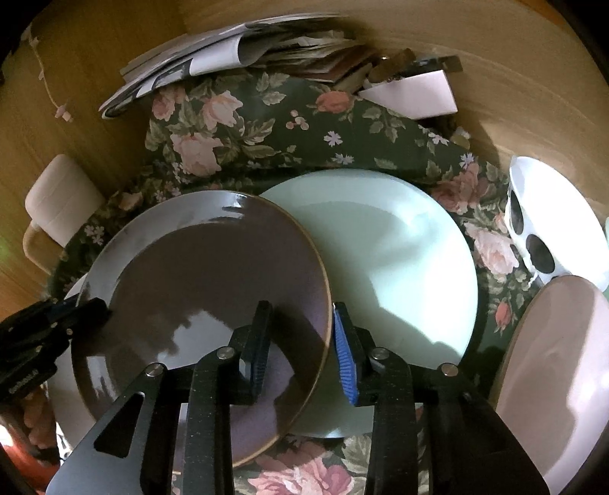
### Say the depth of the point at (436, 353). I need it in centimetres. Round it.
11cm.

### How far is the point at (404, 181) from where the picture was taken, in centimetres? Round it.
16cm.

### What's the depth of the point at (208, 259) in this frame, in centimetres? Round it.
17cm.

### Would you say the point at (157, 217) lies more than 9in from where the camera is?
No.

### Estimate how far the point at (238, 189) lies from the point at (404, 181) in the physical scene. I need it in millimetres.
152mm.

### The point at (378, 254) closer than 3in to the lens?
No.

